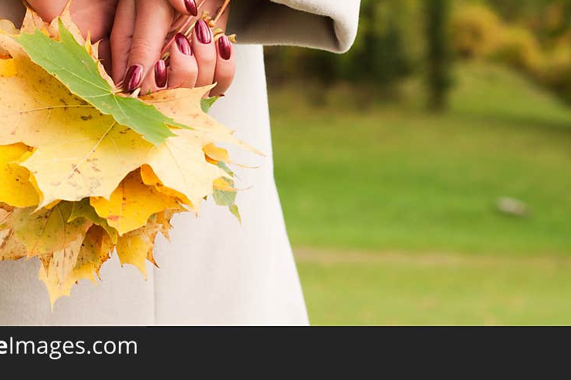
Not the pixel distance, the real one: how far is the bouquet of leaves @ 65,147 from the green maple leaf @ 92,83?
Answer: 4.9 centimetres
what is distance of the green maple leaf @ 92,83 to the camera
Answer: About 91.6 centimetres.
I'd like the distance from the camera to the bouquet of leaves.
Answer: Estimated at 90.9 centimetres.
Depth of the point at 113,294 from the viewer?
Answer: Estimated at 112.8 centimetres.
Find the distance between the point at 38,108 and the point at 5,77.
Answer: Approximately 3.3 centimetres.
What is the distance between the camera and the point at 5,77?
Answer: The point at 5,77 sits about 93.0 centimetres away.
